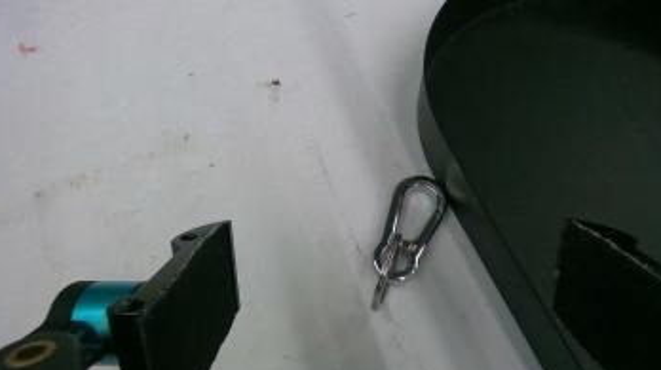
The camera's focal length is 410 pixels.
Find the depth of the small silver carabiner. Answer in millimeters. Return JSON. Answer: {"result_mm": 169}
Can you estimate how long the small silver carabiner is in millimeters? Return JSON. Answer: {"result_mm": 46}
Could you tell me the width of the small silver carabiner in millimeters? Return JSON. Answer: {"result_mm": 19}
